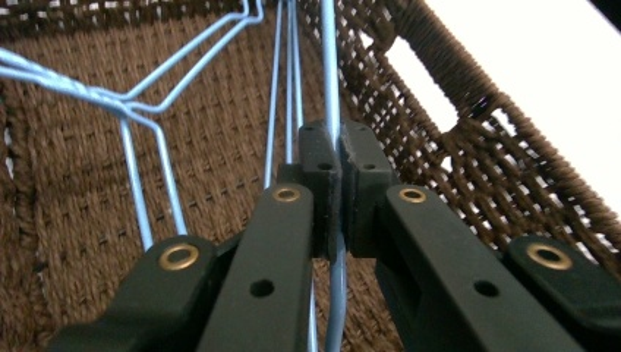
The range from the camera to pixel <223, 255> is 0.070 m.
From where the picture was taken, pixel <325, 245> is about 0.093 m away.
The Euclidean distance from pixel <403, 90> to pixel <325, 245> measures 0.179 m.
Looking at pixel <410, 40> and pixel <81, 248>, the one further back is pixel <410, 40>.
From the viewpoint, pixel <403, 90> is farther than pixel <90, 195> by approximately 0.037 m.
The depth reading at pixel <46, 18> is 0.239 m.
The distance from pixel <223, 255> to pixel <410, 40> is 0.206 m.
